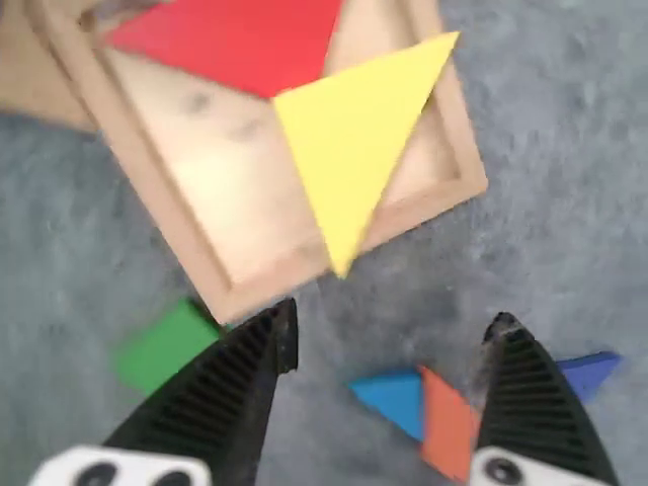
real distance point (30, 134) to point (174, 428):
4.8 inches
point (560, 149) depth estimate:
7.8 inches
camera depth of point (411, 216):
7.1 inches
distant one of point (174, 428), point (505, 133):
point (505, 133)
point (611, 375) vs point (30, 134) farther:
point (611, 375)
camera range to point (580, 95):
7.6 inches
